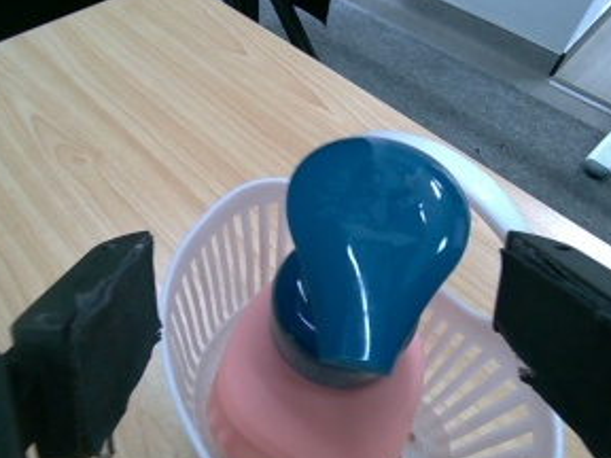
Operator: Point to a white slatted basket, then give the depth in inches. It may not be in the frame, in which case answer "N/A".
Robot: column 211, row 255, 7.0 inches
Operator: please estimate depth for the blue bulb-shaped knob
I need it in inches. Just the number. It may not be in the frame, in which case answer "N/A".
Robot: 2.9
